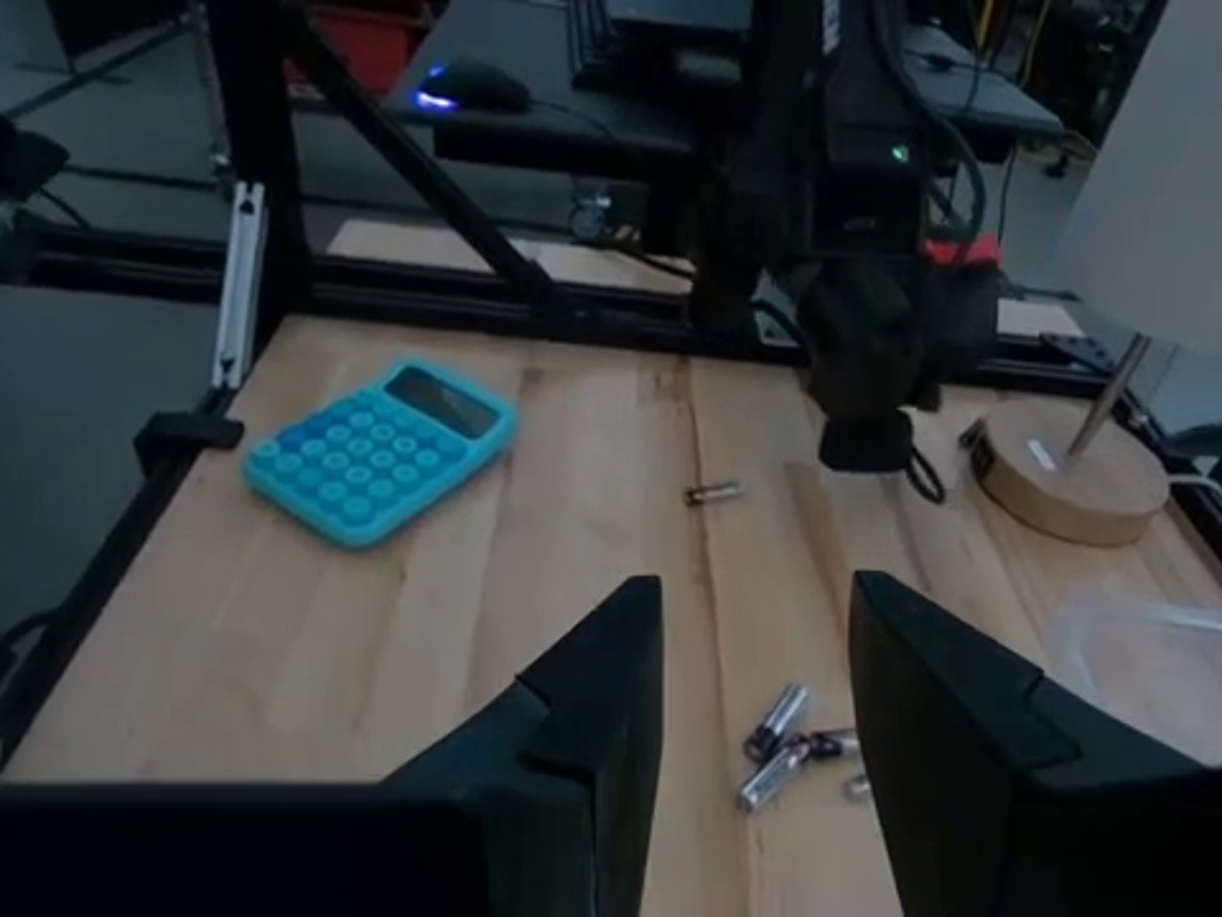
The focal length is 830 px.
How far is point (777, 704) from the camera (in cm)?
44.3
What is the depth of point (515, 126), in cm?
92.2
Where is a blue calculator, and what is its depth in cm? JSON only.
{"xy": [365, 462], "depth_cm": 51.9}
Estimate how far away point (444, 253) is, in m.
0.776
